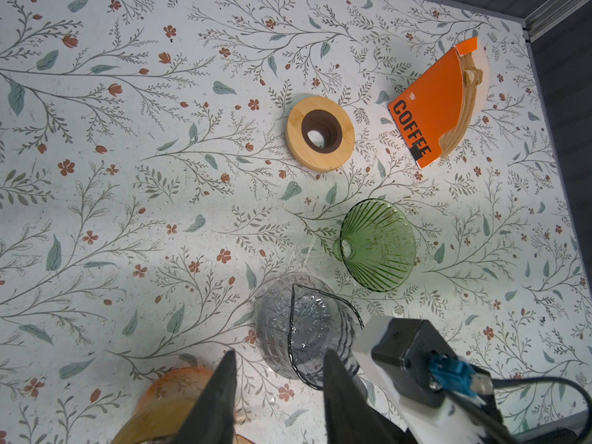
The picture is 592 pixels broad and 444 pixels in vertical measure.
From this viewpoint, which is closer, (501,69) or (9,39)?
(9,39)

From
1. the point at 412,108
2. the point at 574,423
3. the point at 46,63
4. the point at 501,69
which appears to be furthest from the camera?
the point at 501,69

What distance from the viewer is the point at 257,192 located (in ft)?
1.080

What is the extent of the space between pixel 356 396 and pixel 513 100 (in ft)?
2.200

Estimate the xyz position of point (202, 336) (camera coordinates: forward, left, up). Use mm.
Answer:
(279, 108, -123)

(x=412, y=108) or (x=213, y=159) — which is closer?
(x=213, y=159)

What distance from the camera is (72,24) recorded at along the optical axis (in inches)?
11.37

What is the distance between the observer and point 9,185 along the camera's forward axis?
0.796 feet

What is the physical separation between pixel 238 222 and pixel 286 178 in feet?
0.290

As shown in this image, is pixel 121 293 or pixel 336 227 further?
pixel 336 227

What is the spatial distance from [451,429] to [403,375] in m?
0.046

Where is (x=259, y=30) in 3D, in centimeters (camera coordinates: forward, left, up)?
(37.1, 5.6, 26.7)

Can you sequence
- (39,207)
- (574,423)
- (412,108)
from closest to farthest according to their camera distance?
(39,207), (412,108), (574,423)

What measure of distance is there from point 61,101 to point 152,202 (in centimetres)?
15.0

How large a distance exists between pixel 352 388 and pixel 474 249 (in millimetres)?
448

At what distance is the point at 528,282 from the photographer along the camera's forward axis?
17.82 inches

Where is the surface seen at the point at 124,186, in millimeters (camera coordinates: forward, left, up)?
(279, 200, 39)

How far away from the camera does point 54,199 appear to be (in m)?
0.254

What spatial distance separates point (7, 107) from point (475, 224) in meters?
0.653

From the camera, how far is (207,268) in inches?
11.55

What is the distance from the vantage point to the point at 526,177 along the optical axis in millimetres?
498

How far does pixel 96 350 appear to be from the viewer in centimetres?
24.5

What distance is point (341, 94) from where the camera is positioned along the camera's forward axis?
399mm
